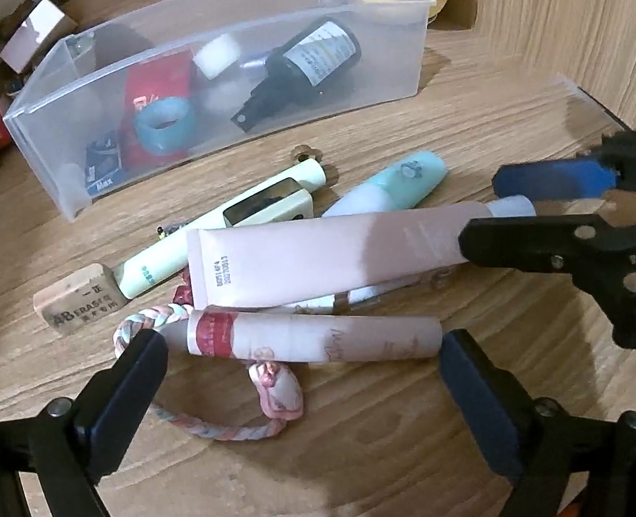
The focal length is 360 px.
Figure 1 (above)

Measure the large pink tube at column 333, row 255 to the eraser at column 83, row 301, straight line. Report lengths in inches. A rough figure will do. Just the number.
4
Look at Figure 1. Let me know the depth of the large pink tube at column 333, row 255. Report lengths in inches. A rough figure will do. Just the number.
5
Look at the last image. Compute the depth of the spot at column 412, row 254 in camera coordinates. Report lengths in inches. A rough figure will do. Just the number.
5
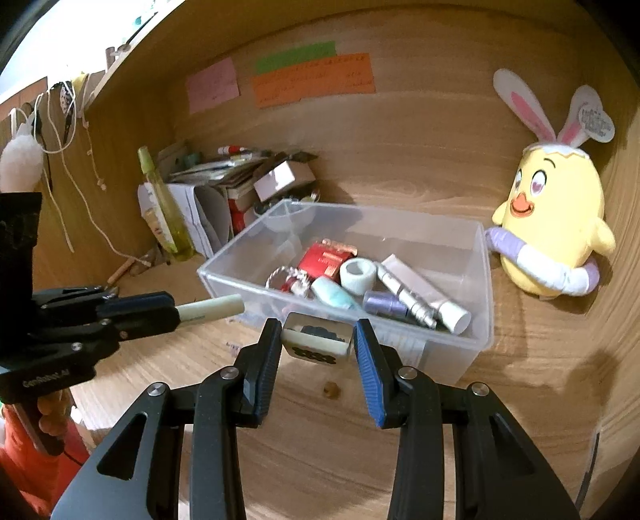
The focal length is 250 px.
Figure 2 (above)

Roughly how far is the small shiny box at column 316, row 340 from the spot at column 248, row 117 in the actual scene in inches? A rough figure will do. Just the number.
17
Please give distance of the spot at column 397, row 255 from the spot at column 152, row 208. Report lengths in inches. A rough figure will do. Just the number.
17
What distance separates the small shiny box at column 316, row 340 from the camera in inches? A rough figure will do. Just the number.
4
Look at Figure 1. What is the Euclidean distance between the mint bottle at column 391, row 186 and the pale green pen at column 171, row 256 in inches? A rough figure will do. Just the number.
4
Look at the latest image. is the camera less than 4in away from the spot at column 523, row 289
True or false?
False
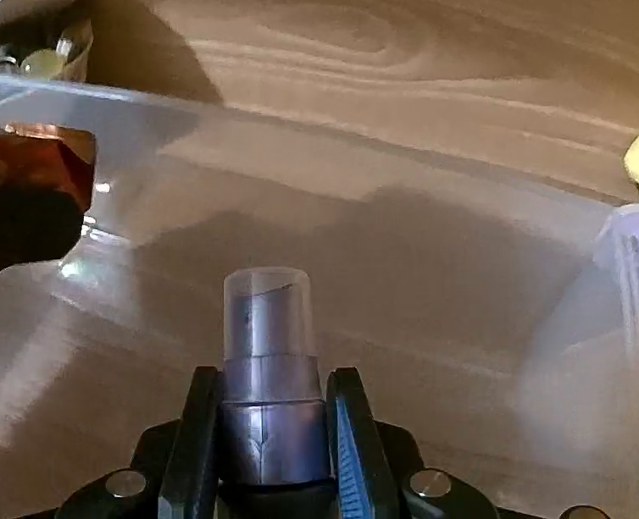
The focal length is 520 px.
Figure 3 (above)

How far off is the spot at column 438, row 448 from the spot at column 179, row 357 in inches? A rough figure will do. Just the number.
4
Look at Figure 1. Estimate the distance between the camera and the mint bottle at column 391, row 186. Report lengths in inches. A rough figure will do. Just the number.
6
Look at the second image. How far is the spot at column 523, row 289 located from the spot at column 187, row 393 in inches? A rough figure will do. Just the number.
12
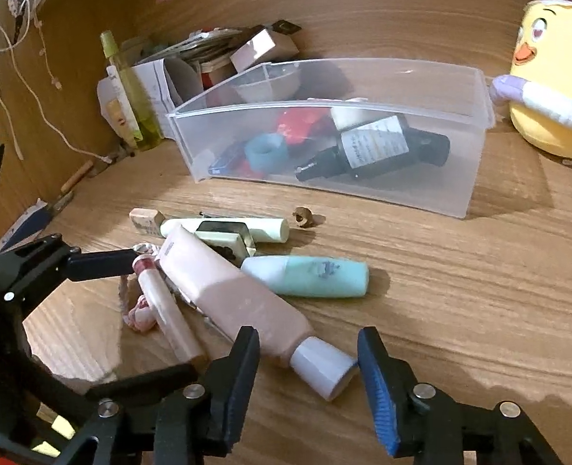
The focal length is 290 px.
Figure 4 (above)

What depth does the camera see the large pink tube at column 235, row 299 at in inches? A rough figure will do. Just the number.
6
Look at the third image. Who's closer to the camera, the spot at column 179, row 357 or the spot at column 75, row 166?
spot at column 75, row 166
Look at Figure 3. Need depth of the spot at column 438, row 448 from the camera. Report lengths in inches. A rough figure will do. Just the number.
6
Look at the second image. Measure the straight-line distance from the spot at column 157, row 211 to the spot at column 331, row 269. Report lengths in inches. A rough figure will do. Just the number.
12
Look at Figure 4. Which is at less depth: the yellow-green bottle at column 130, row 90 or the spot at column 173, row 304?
spot at column 173, row 304
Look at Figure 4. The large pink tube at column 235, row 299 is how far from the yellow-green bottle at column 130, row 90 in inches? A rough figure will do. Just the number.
16
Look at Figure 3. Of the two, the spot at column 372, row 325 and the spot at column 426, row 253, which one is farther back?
spot at column 372, row 325
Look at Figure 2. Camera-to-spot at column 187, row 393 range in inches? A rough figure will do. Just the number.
3
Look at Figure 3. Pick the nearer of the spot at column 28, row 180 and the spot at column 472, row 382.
spot at column 28, row 180
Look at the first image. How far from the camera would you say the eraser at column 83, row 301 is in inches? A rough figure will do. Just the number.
5
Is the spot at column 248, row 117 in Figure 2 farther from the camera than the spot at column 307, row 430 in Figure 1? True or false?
True
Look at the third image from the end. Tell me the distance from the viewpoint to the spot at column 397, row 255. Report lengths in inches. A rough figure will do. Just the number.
12
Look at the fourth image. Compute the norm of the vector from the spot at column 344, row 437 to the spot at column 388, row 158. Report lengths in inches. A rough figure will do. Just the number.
6
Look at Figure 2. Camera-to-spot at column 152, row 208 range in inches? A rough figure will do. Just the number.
15
